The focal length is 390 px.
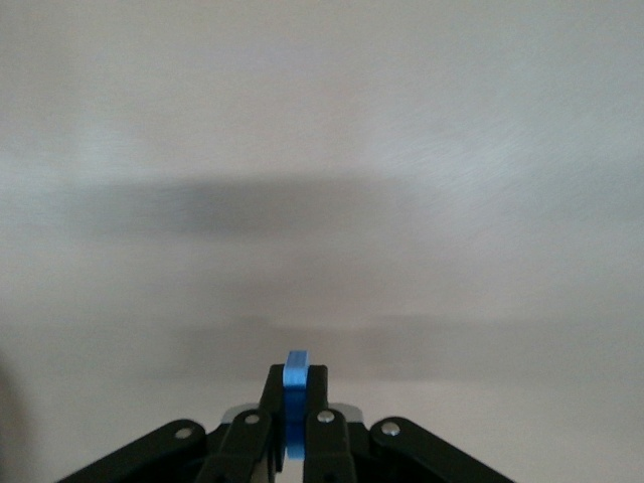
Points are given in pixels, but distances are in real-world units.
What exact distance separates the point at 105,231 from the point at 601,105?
0.258 m

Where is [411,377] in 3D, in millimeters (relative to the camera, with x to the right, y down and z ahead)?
(47, 72, 208)

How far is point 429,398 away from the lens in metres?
0.209

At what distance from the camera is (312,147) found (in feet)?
0.641

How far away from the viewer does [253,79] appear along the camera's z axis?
0.634ft

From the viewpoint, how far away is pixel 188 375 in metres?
0.219

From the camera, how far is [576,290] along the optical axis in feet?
0.637

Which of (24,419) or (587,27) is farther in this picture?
(24,419)

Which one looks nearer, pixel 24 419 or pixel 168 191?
pixel 168 191

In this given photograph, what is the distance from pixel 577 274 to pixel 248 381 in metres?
0.181

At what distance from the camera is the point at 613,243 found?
0.189m

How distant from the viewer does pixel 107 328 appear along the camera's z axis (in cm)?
21.9

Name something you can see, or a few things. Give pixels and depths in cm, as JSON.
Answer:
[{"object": "thin blue letter", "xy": [294, 404], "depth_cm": 13.5}]

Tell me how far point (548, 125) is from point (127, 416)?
276mm

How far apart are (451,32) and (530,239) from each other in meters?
0.107

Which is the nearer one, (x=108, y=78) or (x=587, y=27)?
(x=587, y=27)

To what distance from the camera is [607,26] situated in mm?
176

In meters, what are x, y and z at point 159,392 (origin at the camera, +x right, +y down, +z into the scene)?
(-0.095, 0.086, 0.222)
